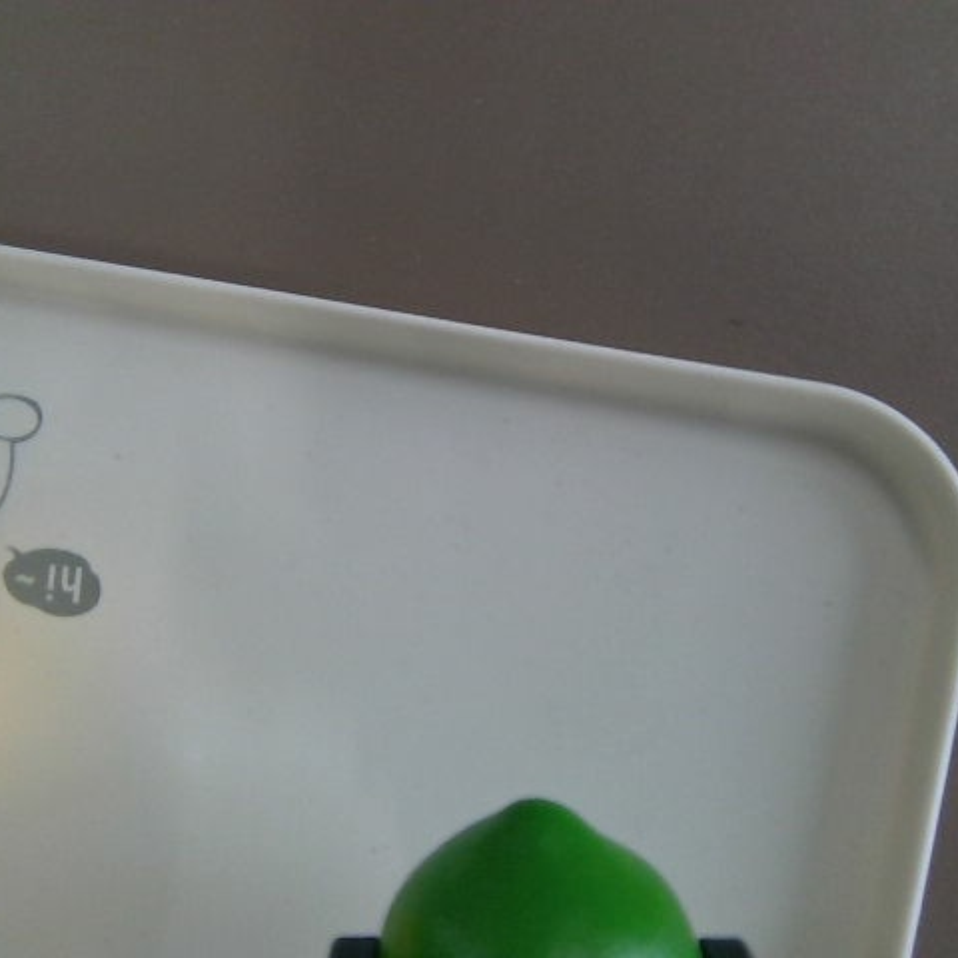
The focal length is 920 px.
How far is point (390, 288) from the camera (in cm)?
22.2
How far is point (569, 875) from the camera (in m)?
0.131
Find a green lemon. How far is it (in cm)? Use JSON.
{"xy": [539, 887], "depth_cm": 12.9}
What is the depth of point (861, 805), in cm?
18.6
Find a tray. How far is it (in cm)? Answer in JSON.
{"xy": [418, 601], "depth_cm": 21.1}
